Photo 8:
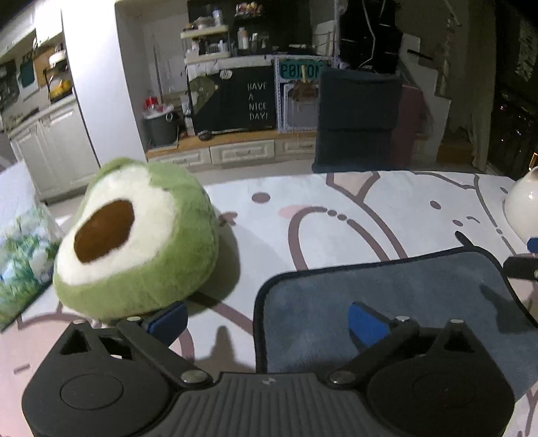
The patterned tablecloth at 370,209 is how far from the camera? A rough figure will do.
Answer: 304 millimeters.
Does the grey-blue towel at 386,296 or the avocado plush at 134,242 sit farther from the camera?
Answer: The grey-blue towel.
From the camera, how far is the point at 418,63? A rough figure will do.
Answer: 1283 millimeters.
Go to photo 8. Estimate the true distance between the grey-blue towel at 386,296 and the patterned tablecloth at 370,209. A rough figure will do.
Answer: 137 millimeters.
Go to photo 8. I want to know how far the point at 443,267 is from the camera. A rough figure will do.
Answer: 224 millimeters.
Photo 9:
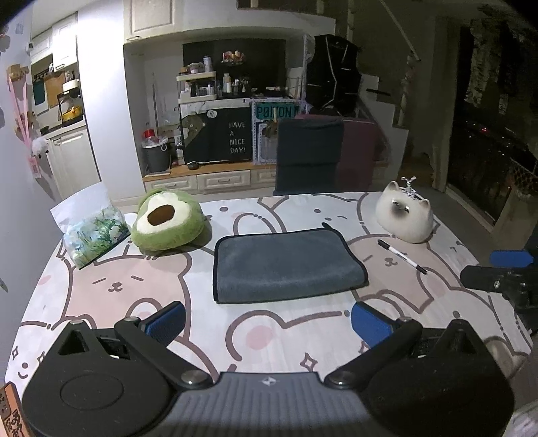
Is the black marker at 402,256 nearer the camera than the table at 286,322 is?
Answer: No.
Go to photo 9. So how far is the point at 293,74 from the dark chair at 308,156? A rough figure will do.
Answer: 1177 millimeters.
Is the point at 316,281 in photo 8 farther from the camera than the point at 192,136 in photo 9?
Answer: No.
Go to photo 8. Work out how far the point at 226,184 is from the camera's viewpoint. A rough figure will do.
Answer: 350 millimeters.
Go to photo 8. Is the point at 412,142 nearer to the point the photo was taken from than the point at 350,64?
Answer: No.
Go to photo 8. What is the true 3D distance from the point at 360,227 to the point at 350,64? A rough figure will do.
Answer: 1645 millimeters.
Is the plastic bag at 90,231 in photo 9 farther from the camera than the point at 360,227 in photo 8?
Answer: Yes.
